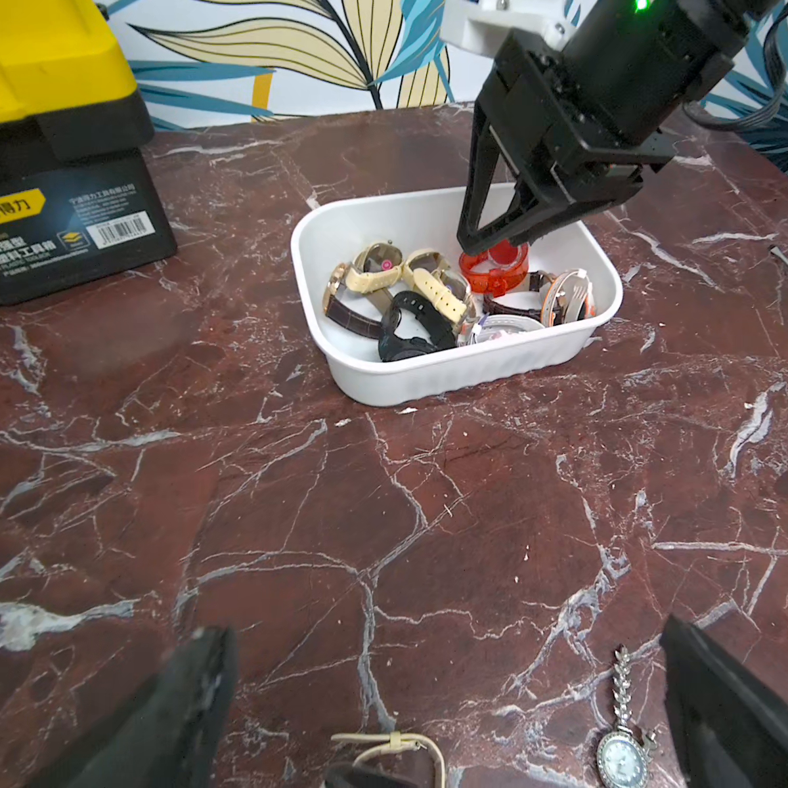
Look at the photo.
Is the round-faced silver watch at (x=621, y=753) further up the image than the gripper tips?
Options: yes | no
no

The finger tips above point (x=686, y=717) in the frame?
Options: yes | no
yes

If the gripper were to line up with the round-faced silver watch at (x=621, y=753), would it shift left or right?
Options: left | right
right

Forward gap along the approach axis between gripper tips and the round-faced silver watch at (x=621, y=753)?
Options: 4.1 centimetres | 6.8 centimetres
6.8 centimetres

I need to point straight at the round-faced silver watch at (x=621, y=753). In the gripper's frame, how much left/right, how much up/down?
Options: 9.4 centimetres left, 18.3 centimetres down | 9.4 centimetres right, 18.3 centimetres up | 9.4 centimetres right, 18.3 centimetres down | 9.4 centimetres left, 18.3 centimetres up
9.4 centimetres right, 18.3 centimetres down

